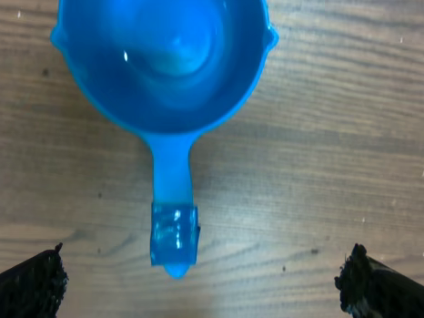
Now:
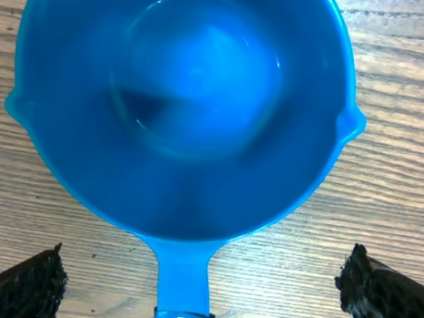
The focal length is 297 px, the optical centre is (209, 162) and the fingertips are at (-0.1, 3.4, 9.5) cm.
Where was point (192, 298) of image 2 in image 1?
[180, 188]
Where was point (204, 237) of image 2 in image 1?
[185, 132]
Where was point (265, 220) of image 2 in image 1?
[224, 113]
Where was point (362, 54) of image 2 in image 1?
[288, 14]
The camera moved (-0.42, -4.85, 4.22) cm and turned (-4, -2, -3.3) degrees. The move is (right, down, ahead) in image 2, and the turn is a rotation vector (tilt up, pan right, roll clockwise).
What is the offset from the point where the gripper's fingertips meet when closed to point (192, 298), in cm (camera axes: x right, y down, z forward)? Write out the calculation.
In image 1: (180, 188)
Lens distortion: small
With the camera's turn undone = (180, 188) rotated by (4, 2, 3.3) degrees = (190, 166)
Shift in y = 166 - 298 = -132 px
Pixels from centre = 166 - 162 = 4 px
Depth = (focal length * move down - pixels from centre * move ahead) / shift = (297 * (-4.85) - 4 * 4.22) / (-132) = (-1440.45 - 16.88) / (-132) = -1457.33 / (-132) = 11.0 cm
Right of the camera = (x - centre x) * depth / focal length = (192 - 209) * 11.0 / 297 = -0.6 cm
Down from the camera = (y - centre y) * depth / focal length = (298 - 162) * 11.0 / 297 = 5.0 cm
Offset = (right, down, depth) - fingertips = (-0.6, 5.0, 11.0) - (-0.1, 3.4, 9.5) = (-0.5, 1.6, 1.5) cm
Between the fingers? no
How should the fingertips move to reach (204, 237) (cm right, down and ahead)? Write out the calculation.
In image 1: (185, 132)
Lens distortion: small
With the camera's turn undone = (185, 132) rotated by (4, 2, 3.3) degrees = (198, 110)
Shift in y = 110 - 237 = -127 px
Pixels from centre = 110 - 162 = -52 px
Depth = (focal length * move down - pixels from centre * move ahead) / shift = (297 * (-4.85) - (-52) * 4.22) / (-127) = (-1440.45 - (-219.44)) / (-127) = -1221.01 / (-127) = 9.6 cm
Right of the camera = (x - centre x) * depth / focal length = (204 - 209) * 9.6 / 297 = -0.2 cm
Down from the camera = (y - centre y) * depth / focal length = (237 - 162) * 9.6 / 297 = 2.4 cm
Offset = (right, down, depth) - fingertips = (-0.2, 2.4, 9.6) - (-0.1, 3.4, 9.5) = (-0.1, -1.0, 0.1) cm
Between the fingers? yes
